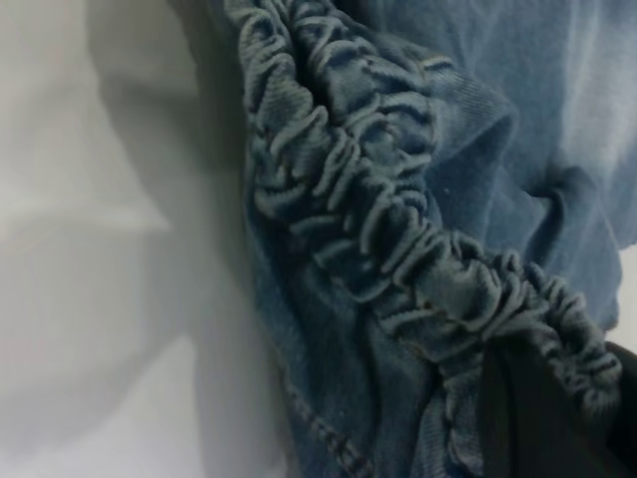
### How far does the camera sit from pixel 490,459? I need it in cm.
11.6

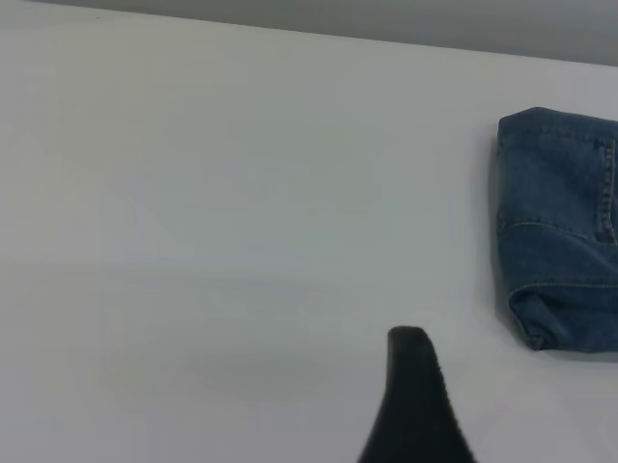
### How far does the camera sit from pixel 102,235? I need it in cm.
46.7

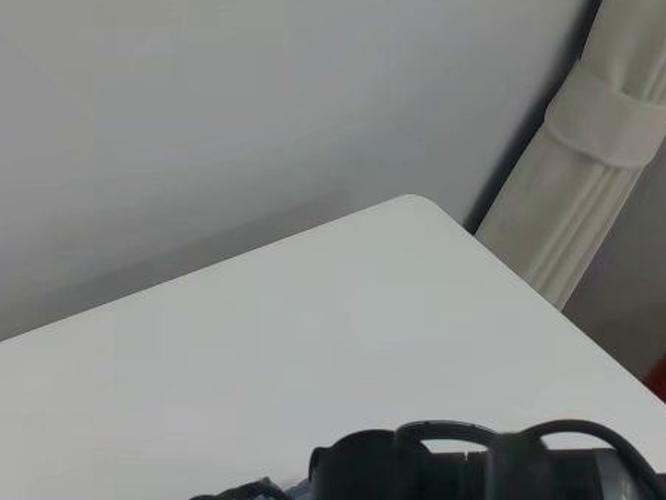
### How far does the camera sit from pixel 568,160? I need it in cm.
133.6

